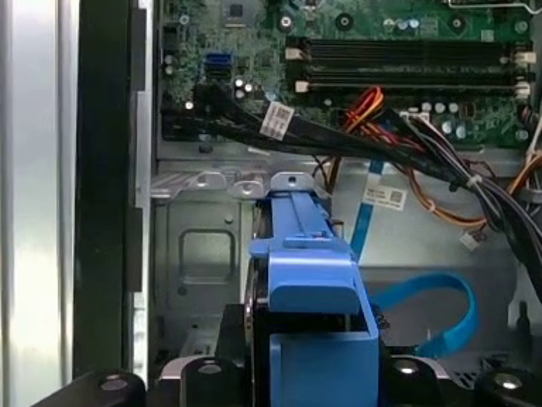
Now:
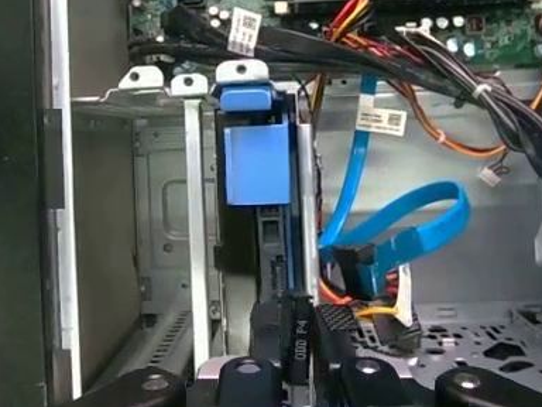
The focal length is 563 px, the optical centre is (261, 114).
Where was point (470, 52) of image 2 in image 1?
[461, 135]
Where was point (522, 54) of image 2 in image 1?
[505, 137]
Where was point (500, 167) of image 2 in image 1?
[479, 234]
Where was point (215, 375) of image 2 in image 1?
on the gripper
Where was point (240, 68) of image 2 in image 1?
[291, 179]
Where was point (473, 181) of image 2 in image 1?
[455, 244]
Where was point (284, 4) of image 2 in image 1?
[304, 85]
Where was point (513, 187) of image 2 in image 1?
[489, 252]
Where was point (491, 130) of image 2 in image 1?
[476, 206]
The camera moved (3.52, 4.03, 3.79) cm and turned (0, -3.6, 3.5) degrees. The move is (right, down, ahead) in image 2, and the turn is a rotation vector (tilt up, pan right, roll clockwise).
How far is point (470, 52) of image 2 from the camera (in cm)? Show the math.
In image 1: (461, 135)
Lens distortion: small
With the camera's turn undone = (461, 135) rotated by (0, 3.6, -3.5) degrees = (503, 122)
Shift in y = 122 - 52 = 70 px
Pixels from centre = 122 - 114 = 8 px
Depth = (focal length * move down - pixels from centre * move ahead) / shift = (563 * 4.03 - 8 * 3.79) / 70 = (2268.89 - 30.32) / 70 = 2238.57 / 70 = 32.0 cm
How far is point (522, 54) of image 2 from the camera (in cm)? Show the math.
In image 1: (505, 137)
Lens distortion: small
With the camera's turn undone = (505, 137) rotated by (0, 3.6, -3.5) degrees = (549, 121)
Shift in y = 121 - 54 = 67 px
Pixels from centre = 121 - 114 = 7 px
Depth = (focal length * move down - pixels from centre * move ahead) / shift = (563 * 4.03 - 7 * 3.79) / 67 = (2268.89 - 26.53) / 67 = 2242.36 / 67 = 33.5 cm
